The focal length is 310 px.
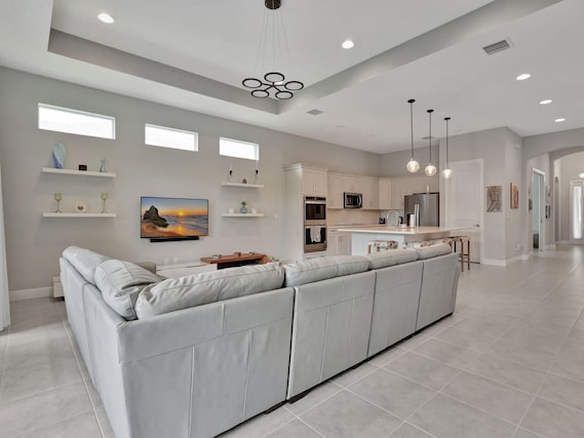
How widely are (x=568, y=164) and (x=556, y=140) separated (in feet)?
18.2

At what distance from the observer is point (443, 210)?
7.82 meters

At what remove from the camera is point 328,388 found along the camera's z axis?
2101 mm

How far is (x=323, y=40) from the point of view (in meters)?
3.84

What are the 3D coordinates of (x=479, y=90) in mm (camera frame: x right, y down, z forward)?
(2882, -1970, 4744)

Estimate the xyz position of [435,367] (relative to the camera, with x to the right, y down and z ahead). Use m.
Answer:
(1.10, 1.14, 2.37)

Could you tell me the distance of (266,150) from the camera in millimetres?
6823

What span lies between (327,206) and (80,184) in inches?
199

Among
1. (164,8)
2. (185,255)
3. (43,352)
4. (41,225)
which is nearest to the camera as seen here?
(43,352)

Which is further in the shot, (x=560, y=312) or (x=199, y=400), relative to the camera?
(x=560, y=312)

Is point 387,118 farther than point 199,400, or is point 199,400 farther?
point 387,118

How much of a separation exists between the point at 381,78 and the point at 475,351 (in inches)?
138

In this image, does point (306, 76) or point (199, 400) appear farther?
point (306, 76)

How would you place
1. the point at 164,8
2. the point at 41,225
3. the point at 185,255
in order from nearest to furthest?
the point at 164,8 < the point at 41,225 < the point at 185,255

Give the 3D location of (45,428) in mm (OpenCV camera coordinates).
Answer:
(-1366, 1161, 1744)

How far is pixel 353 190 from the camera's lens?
8418mm

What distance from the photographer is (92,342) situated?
186cm

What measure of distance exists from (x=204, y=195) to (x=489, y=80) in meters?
4.91

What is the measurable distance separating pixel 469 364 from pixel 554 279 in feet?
14.2

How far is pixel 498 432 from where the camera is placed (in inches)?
65.6

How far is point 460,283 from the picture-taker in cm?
519

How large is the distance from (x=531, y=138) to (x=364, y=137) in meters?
4.19

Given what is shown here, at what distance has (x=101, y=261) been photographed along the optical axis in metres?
2.22
